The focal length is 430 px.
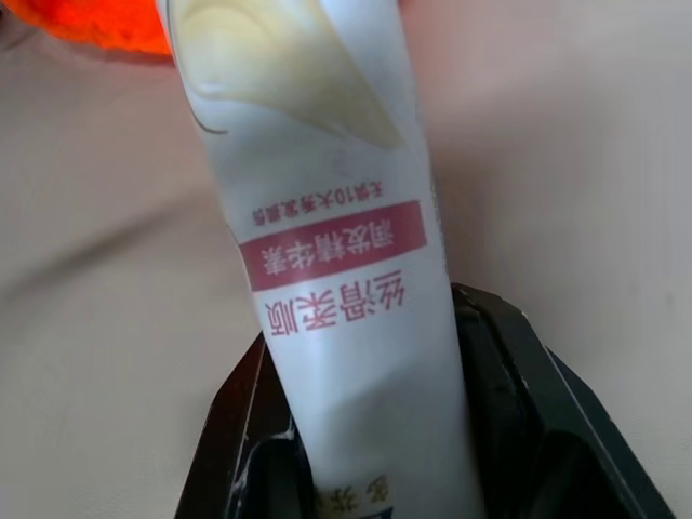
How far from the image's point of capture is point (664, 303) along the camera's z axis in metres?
0.10

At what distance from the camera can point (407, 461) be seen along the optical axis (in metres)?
0.06

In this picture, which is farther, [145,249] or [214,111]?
[145,249]

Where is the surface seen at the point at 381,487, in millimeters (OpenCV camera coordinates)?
(6, 32, 60)

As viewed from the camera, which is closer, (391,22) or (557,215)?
(391,22)

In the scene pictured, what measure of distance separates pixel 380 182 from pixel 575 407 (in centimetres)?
4.1

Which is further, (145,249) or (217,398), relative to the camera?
(145,249)

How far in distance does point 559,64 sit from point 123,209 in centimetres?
13.2

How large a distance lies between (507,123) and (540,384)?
8.2cm

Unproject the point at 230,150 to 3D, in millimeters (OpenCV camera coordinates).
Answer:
(-15, -15, 57)

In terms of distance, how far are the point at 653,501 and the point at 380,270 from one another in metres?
0.04

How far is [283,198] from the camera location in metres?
0.06

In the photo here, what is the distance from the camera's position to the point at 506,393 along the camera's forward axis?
0.06m

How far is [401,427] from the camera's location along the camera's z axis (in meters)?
0.06

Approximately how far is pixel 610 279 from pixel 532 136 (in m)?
0.04

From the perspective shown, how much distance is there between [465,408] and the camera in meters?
0.07

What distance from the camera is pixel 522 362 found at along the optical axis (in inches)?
2.48

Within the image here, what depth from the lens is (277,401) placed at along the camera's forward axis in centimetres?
6.3

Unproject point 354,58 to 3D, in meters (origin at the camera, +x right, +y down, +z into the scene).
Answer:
(0.002, -0.027, 0.056)

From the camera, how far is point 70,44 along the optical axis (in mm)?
132
